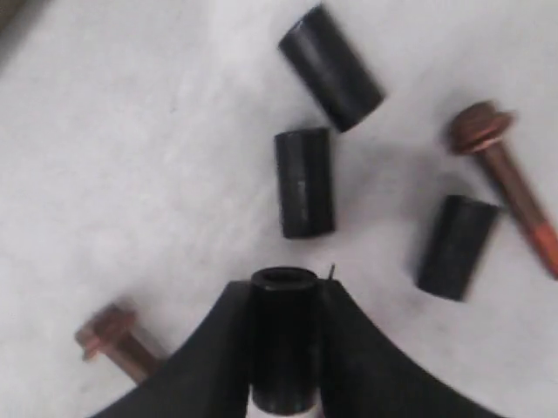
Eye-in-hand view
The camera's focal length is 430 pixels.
**Question:** What distance is the black sleeve at (283,365) from the camera at? Reply in plain English.
**Answer:** The black sleeve at (283,365) has a depth from the camera of 102 millimeters.

**Question:** how far away is pixel (312,97) from the camera in this shot
Reply in plain English.
**Answer:** The z-distance from the camera to pixel (312,97) is 162 millimeters.

**Question:** What's the z-distance of the white cloth at (131,173) from the camera? Reply in plain English.
**Answer:** The image puts the white cloth at (131,173) at a depth of 157 millimeters.

